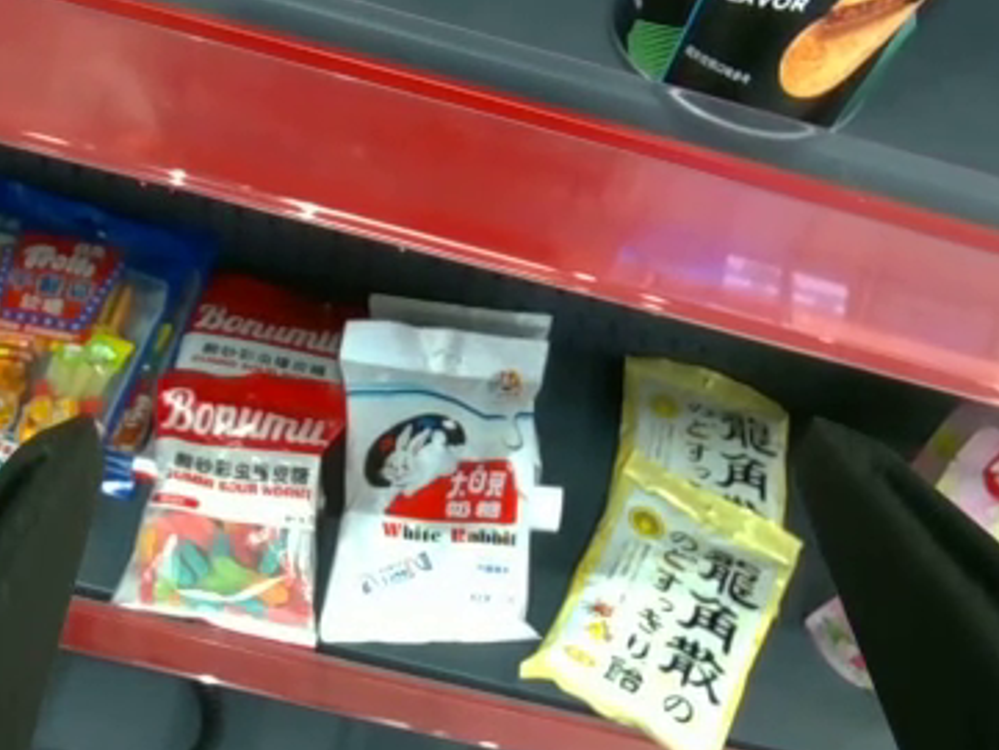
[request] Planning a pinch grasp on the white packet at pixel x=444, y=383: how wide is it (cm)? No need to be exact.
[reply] My estimate is 12 centimetres.
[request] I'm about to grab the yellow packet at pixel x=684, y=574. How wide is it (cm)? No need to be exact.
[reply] 13 centimetres
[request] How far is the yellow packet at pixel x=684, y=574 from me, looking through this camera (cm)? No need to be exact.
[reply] Somewhere near 62 centimetres.
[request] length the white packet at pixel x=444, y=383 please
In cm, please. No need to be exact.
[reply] 22 centimetres.
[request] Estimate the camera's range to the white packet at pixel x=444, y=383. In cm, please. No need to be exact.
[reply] I'd estimate 63 centimetres.
